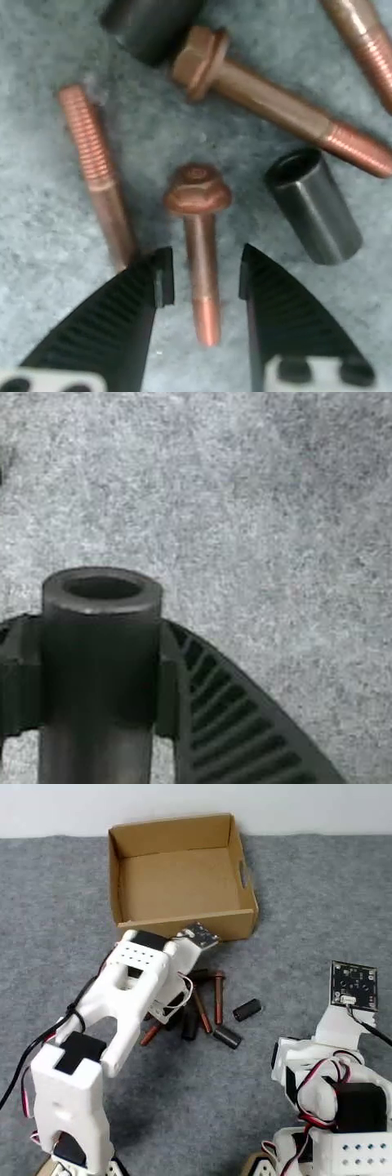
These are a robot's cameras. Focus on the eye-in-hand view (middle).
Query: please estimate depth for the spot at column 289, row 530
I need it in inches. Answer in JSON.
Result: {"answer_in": 9.0}
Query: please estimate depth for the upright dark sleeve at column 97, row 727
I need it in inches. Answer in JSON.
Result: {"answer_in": 4.9}
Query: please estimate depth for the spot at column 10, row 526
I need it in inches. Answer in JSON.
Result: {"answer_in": 9.1}
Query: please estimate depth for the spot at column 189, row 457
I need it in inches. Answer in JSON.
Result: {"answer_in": 9.0}
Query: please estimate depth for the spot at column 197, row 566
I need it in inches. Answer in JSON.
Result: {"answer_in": 9.0}
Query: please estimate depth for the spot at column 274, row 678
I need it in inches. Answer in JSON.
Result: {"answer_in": 9.1}
